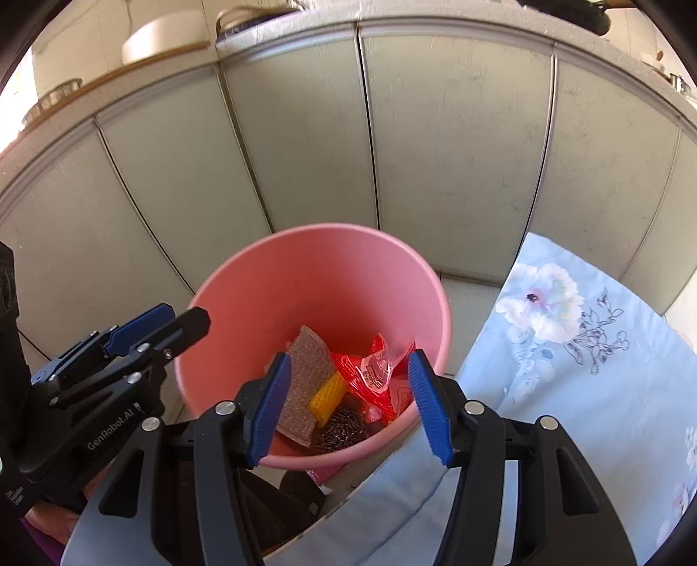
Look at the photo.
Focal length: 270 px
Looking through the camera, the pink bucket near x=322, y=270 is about 298 millimeters away.
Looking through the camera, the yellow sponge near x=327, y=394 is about 278 millimeters away.
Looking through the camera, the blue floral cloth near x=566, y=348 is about 145 millimeters away.
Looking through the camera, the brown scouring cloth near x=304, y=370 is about 307 millimeters away.
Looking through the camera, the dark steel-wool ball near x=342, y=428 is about 271 millimeters away.
